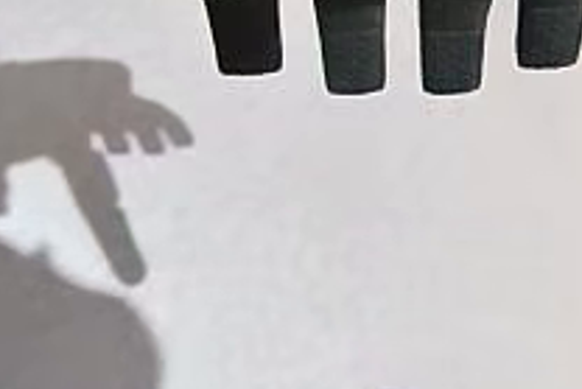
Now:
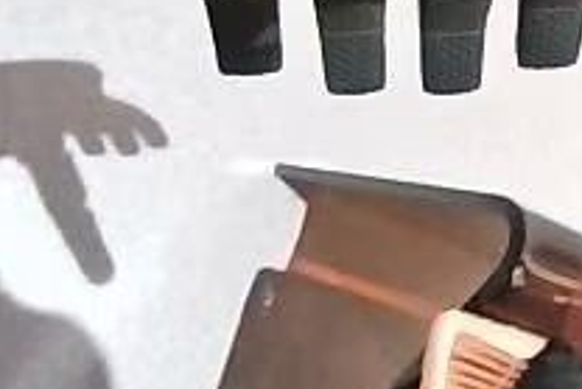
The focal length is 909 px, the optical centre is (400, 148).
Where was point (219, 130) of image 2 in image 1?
[332, 358]
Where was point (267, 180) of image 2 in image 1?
out of view
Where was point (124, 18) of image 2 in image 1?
[273, 229]
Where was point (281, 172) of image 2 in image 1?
out of view
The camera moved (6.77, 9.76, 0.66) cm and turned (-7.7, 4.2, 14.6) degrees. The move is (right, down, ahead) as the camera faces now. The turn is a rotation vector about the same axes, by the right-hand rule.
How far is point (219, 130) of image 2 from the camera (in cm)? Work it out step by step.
In image 1: (332, 358)
Lens distortion: small
Without the rotation = (332, 358) rotated by (7.7, -4.2, -14.6) degrees = (307, 253)
Shift in y = 253 - 130 = 123 px
Pixels from centre = 253 - 148 = 105 px
Depth = (focal length × move down - pixels from centre × move ahead) / shift = (909 × 9.76 - 105 × 0.66) / 123 = (8871.84 - 69.3) / 123 = 8802.54 / 123 = 71.6 cm
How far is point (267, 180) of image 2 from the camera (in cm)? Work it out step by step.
In image 1: out of view, so can't triangulate
Depth by eye ≈ 72.6 cm
